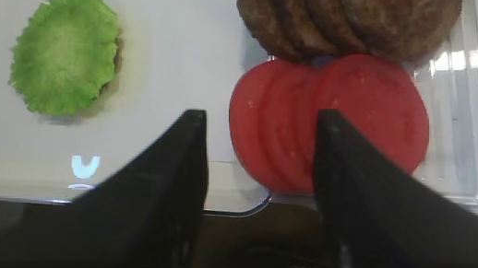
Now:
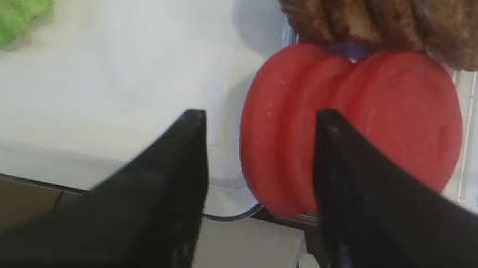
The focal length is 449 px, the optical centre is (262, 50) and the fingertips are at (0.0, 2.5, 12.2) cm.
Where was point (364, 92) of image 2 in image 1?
[322, 86]
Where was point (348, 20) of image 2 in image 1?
[301, 36]
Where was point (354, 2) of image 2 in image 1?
[303, 22]
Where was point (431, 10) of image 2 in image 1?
[357, 16]
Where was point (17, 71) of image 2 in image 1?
[95, 130]
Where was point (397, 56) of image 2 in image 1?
[346, 58]
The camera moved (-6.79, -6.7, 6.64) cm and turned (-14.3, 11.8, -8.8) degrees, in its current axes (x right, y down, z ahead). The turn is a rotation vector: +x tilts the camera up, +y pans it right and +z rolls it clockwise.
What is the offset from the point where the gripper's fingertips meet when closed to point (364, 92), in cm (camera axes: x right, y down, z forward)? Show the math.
Match in image 1: (322, 86)
Lens distortion: small
Corrected for the turn = (322, 86) rotated by (14.3, -11.8, 8.8) degrees = (232, -25)
Disparity in x = 232 - 364 = -132 px
Pixels from centre = 232 - 262 = -30 px
Depth = (focal length · move right - pixels from centre · move ahead) / disparity = (449 · (-6.79) - (-30) · 6.64) / (-132) = (-3048.71 - (-199.2)) / (-132) = -2849.51 / (-132) = 21.6 cm
Right of the camera = (x - centre x) · depth / focal length = (364 - 262) · 21.6 / 449 = 4.9 cm
Down from the camera = (y - centre y) · depth / focal length = (92 - 50) · 21.6 / 449 = 2.0 cm
Offset = (right, down, depth) - fingertips = (4.9, 2.0, 21.6) - (0.0, 2.5, 12.2) = (4.9, -0.5, 9.4) cm
Would closing now pinch that exact spot? no
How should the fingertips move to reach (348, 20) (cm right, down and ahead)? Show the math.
Match in image 1: (301, 36)
Lens distortion: small
Corrected for the turn = (301, 36) rotated by (14.3, -11.8, 8.8) degrees = (218, -80)
Disparity in x = 218 - 348 = -130 px
Pixels from centre = 218 - 262 = -44 px
Depth = (focal length · move right - pixels from centre · move ahead) / disparity = (449 · (-6.79) - (-44) · 6.64) / (-130) = (-3048.71 - (-292.16)) / (-130) = -2756.55 / (-130) = 21.2 cm
Right of the camera = (x - centre x) · depth / focal length = (348 - 262) · 21.2 / 449 = 4.1 cm
Down from the camera = (y - centre y) · depth / focal length = (20 - 50) · 21.2 / 449 = -1.4 cm
Offset = (right, down, depth) - fingertips = (4.1, -1.4, 21.2) - (0.0, 2.5, 12.2) = (4.1, -3.9, 9.0) cm
Would closing now pinch that exact spot? no
